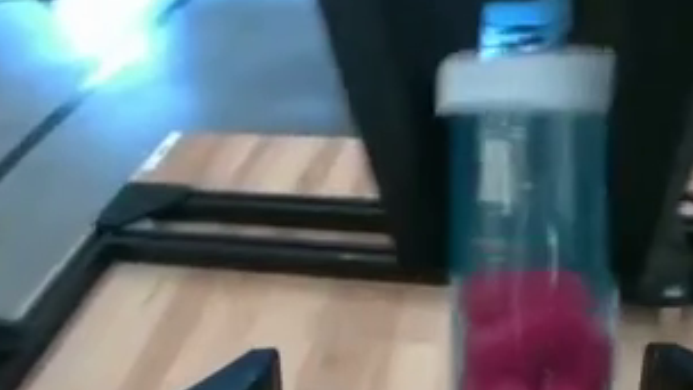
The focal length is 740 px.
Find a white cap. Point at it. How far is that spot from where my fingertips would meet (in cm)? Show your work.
Where the fingertips would meet: pixel (461, 380), depth ≈ 11.0 cm
White cap: pixel (545, 80), depth ≈ 8.7 cm
Ahead = object depth - fingertip depth = 8.7 - 11.0 = -2.3 cm
Right of the fingertips ≈ 0.8 cm
Down from the fingertips ≈ -3.9 cm
Distance = √(ahead² + right² + down²) = √((-2.3)² + 0.8² + (-3.9)²) = 4.6 cm
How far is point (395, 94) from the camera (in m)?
0.096
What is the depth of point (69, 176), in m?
2.273
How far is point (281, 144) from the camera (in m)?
0.694
